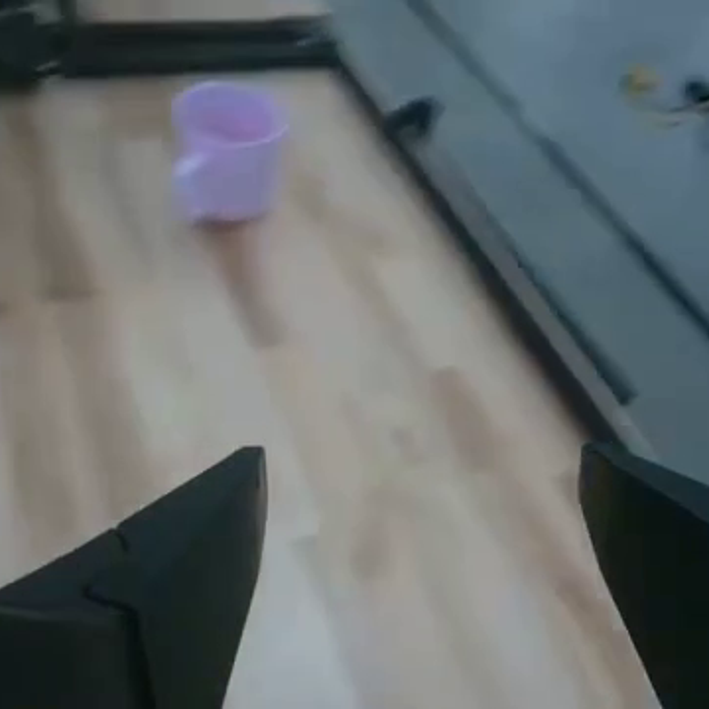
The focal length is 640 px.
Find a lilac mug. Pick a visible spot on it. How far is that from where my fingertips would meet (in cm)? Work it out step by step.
Where the fingertips would meet: pixel (424, 465), depth ≈ 10.9 cm
Lilac mug: pixel (235, 186), depth ≈ 52.6 cm
Ahead = object depth - fingertip depth = 52.6 - 10.9 = 41.7 cm
Right of the fingertips ≈ -11.5 cm
Down from the fingertips ≈ -15.9 cm
Distance = sqrt(ahead^2 + right^2 + down^2) = sqrt(41.7^2 + (-11.5)^2 + (-15.9)^2) = 46.1 cm
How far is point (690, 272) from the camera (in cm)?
213.2
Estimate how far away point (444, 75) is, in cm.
251.8
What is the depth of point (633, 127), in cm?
262.1
